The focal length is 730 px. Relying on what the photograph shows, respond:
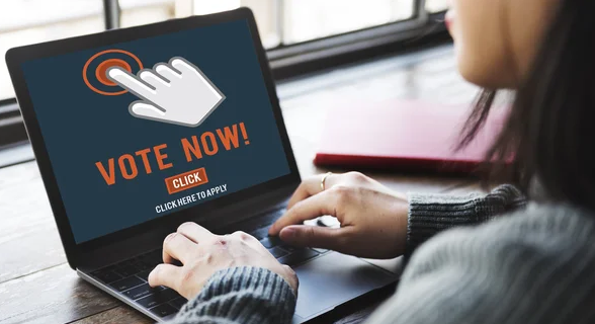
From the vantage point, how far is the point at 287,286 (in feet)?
2.58

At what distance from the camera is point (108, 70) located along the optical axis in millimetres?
1021

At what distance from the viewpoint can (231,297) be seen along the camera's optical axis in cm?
72

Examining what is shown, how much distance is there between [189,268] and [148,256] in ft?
0.44

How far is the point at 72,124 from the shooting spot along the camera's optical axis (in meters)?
0.98

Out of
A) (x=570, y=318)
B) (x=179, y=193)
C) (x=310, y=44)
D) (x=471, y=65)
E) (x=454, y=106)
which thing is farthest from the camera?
(x=310, y=44)

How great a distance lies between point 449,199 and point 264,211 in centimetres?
28

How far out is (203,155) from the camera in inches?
42.6

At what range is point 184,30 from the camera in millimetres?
1102

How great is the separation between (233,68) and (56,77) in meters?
0.28

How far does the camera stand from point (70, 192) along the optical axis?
3.14 ft

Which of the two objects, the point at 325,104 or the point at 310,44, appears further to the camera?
the point at 310,44

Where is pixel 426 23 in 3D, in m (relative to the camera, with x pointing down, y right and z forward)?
(-0.42, 0.39, 2.22)

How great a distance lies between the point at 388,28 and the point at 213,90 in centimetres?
111

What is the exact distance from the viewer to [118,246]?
0.98 m

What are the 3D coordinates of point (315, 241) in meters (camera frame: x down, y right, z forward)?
(0.10, 0.02, 0.96)

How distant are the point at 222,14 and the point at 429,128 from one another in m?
0.47

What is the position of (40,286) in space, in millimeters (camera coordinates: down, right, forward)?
(159, -330, 937)

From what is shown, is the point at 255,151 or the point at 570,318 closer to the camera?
the point at 570,318

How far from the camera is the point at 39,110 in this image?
95 centimetres

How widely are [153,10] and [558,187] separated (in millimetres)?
3919

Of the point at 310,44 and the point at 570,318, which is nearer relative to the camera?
the point at 570,318

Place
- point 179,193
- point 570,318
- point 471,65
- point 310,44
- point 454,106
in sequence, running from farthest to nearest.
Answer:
point 310,44 > point 454,106 > point 179,193 > point 471,65 > point 570,318
